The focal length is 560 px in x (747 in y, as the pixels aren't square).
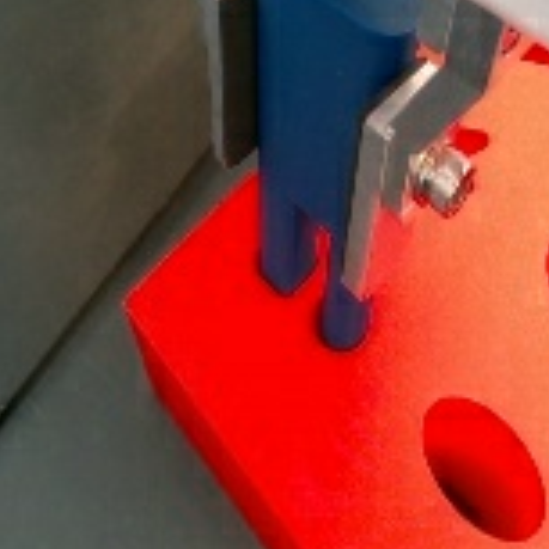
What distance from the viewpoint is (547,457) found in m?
0.161

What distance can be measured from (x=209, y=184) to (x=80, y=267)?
0.226 feet

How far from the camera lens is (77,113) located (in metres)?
0.237

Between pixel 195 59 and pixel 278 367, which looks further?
pixel 195 59

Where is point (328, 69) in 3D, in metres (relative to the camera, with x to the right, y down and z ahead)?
(0.012, -0.034, 0.127)

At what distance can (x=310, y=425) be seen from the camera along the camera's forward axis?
0.167m

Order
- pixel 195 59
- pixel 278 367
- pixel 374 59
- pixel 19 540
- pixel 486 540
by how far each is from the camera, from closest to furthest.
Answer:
pixel 374 59 < pixel 486 540 < pixel 278 367 < pixel 19 540 < pixel 195 59

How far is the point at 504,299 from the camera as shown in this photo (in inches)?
7.30

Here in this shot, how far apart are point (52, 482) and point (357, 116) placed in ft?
0.522

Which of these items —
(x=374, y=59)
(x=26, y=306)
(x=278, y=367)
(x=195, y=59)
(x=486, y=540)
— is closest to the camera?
(x=374, y=59)

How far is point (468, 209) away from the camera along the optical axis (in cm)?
20.2

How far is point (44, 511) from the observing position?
206mm

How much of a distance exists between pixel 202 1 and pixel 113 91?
0.407ft

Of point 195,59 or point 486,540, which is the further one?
point 195,59

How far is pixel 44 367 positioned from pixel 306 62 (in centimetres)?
15.8

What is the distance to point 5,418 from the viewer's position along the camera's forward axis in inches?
8.76

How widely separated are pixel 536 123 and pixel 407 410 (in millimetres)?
108

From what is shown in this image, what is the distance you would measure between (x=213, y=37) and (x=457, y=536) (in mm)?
118

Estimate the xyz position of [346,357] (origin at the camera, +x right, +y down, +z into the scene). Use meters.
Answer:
(0.023, 0.020, 0.178)

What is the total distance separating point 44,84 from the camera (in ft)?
0.751

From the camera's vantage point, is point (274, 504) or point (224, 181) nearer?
point (274, 504)

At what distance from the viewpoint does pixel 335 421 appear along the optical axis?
167mm

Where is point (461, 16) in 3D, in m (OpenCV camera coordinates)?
(0.032, -0.033, 0.098)
